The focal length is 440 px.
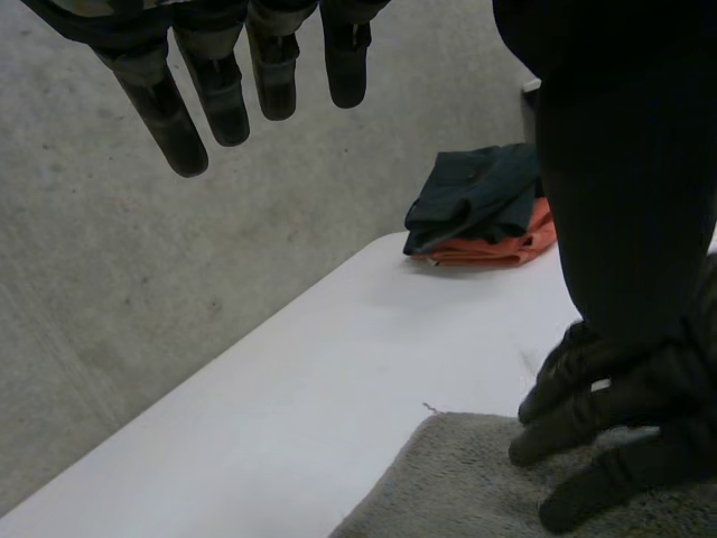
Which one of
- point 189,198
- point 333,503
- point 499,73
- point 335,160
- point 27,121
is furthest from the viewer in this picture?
point 499,73

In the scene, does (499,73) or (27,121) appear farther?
(499,73)

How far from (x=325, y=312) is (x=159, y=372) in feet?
0.882

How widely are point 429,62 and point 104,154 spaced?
2.979 feet

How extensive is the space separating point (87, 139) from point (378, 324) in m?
0.478

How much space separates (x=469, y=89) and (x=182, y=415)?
48.42 inches

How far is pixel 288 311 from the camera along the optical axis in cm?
80.1

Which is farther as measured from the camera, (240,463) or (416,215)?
(416,215)

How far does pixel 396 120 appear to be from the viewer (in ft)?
3.590

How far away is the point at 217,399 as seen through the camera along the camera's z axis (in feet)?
1.919

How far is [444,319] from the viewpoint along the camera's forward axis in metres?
0.549

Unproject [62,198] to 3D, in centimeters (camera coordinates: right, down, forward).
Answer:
(-39.7, -9.9, 58.2)

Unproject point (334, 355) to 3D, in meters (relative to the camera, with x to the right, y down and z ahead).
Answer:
(-0.033, 0.108, 0.572)

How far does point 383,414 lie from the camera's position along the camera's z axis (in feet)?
1.399

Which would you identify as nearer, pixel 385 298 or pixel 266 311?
pixel 385 298

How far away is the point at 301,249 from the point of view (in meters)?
0.868

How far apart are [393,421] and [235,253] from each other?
46.4 cm

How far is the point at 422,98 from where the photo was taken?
118.1cm

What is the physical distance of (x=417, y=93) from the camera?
1.160 metres

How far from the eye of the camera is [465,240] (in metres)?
0.632

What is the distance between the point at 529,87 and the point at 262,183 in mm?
1271

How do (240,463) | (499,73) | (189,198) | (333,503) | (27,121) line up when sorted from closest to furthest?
(333,503), (240,463), (27,121), (189,198), (499,73)

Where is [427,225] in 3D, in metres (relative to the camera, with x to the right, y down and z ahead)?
(0.102, -0.070, 0.662)
